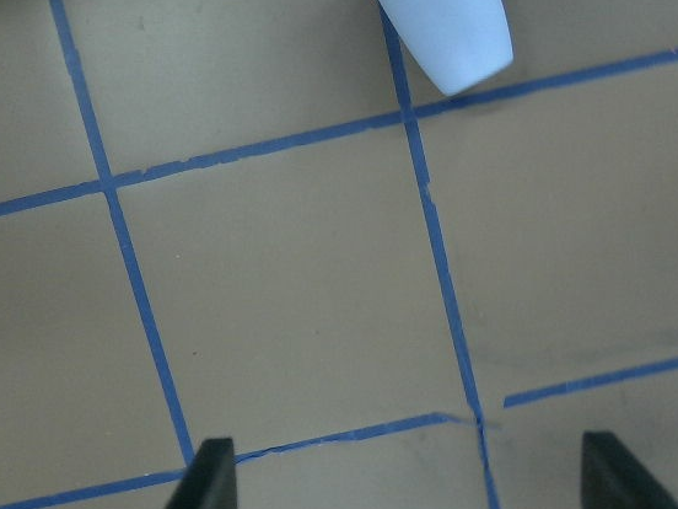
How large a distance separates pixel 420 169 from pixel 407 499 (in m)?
0.277

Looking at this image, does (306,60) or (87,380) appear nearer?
(306,60)

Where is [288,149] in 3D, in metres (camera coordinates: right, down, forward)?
(-0.039, -0.081, 0.442)

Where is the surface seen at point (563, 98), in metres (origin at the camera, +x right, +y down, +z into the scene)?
(0.170, -0.118, 0.425)

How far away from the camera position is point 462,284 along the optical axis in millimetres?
452

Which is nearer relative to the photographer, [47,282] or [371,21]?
[371,21]

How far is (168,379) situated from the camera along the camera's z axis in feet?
1.567

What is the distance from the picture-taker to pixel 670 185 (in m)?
0.431

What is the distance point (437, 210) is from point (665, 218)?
17.7 cm

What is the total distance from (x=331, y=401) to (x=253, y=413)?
0.213 feet

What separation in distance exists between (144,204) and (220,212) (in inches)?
2.37

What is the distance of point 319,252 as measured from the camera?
0.454m

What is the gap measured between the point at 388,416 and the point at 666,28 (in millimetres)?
369

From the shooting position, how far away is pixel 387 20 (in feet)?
1.386

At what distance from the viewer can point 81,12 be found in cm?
43.3

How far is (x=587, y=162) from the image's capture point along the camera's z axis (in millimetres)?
431

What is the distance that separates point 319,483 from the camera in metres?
0.486

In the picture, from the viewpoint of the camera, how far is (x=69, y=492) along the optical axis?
19.59 inches

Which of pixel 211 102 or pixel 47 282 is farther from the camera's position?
pixel 47 282

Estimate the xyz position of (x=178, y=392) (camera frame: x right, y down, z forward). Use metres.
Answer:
(-0.132, 0.114, 0.479)

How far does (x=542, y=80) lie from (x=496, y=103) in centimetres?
3.8
